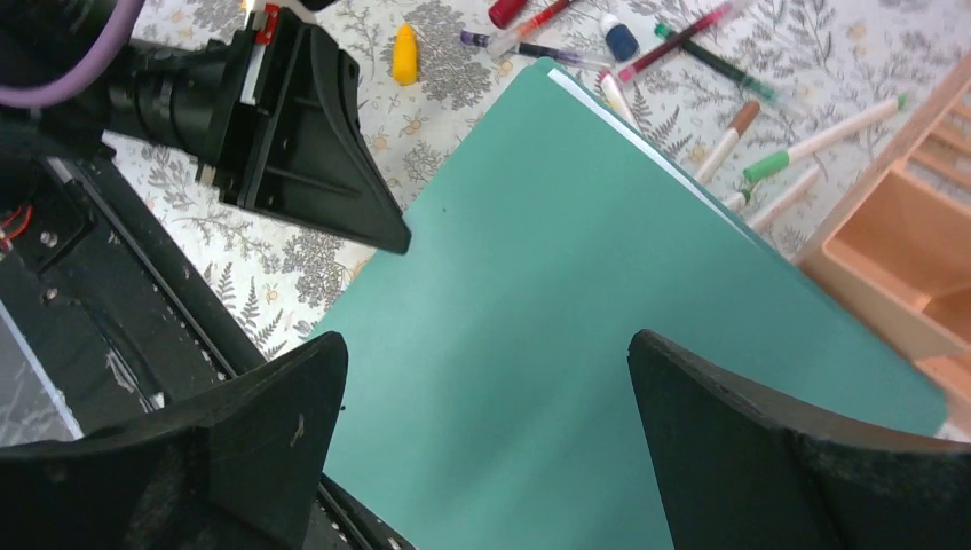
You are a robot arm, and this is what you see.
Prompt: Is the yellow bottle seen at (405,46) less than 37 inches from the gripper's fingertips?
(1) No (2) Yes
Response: 2

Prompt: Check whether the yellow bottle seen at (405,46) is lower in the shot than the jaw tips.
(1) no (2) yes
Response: 1

